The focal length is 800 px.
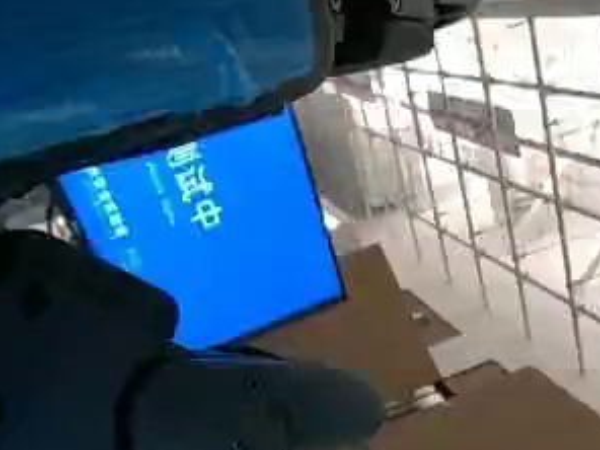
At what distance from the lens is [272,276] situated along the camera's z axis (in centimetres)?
127.0

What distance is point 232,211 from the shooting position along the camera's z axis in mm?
1220

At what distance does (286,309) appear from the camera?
4.239 ft

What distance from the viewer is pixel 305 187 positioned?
125.2 centimetres

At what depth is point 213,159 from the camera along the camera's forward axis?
46.91 inches

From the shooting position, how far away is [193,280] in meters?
1.226
